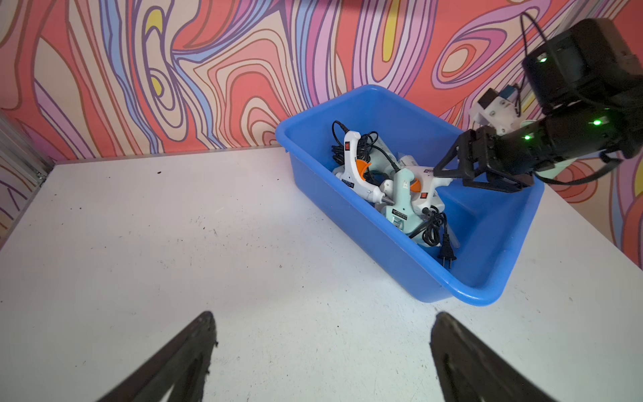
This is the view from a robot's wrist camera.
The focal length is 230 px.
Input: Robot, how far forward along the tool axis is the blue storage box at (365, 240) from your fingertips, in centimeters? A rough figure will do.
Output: around 24 cm
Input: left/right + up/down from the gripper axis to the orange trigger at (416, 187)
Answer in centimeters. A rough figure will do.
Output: 18 cm right, 9 cm down
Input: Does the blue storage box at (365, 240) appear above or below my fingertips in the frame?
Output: above
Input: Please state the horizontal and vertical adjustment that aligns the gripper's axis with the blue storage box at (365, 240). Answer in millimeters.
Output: 71 mm right, 141 mm down
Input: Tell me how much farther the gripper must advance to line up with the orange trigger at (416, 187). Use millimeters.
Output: around 327 mm
